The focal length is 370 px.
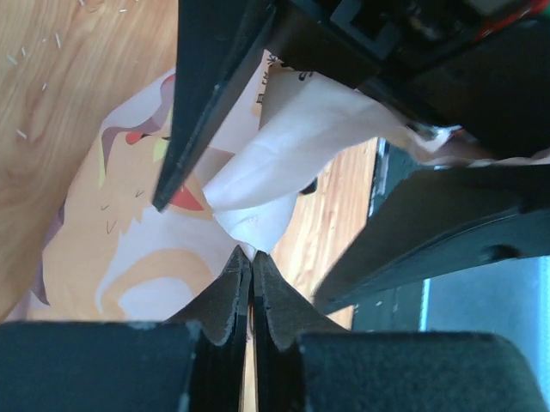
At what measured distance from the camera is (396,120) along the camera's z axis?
111mm

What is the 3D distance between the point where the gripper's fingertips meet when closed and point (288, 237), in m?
0.25

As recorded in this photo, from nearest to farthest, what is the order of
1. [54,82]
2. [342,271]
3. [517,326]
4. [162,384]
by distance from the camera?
[162,384] → [342,271] → [54,82] → [517,326]

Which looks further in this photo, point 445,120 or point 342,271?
point 342,271

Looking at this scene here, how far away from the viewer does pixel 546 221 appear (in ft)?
0.31

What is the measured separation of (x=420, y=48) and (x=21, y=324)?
0.325ft

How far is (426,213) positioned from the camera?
130 millimetres

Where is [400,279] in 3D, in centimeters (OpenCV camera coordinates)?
(4.4, 2.6, 13.5)

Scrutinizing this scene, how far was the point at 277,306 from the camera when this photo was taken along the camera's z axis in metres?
0.09

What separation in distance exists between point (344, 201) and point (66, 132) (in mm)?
303

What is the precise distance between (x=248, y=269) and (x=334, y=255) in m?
0.33

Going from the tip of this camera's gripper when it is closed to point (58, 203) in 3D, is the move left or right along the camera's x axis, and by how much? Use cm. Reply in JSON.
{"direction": "left", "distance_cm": 15.6}

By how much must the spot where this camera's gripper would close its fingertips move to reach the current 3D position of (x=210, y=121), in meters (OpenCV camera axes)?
(-0.011, -0.046, -0.032)

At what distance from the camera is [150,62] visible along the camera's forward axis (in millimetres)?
332

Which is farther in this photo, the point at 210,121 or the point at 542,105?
the point at 210,121

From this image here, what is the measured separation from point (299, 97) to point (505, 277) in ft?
2.23

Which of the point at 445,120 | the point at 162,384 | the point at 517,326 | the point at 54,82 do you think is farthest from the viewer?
the point at 517,326

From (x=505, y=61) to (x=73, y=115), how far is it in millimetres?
298

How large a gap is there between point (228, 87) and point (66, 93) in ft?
0.80

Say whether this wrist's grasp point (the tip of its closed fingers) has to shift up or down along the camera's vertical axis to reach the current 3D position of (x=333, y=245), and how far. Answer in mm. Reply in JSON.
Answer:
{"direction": "down", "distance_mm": 26}

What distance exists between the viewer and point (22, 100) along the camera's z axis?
26.8 cm

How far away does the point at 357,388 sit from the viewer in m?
0.03

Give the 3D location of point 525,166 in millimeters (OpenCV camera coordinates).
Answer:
(69, -11, 105)

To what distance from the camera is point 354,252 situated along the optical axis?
15.6 centimetres

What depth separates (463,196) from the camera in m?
0.12

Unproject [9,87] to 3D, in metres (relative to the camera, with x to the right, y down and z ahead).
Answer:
(-0.197, -0.088, 0.264)

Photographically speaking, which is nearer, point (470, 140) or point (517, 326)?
point (470, 140)
